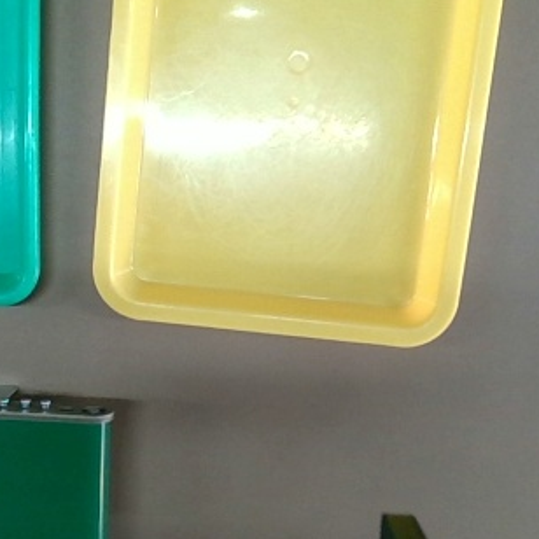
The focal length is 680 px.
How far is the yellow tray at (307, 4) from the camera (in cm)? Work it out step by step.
True span ~ 26.2 cm
Opposite edges: (109, 74), (485, 107)
Span in pixels = sqrt((485 - 109)**2 + (107 - 74)**2) = 377 px
Depth = focal length * true span / span in pixels = 680 * 26.2 / 377 = 47.3 cm
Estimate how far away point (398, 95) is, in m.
0.494
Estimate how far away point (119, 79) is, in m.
0.468
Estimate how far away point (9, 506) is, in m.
0.467
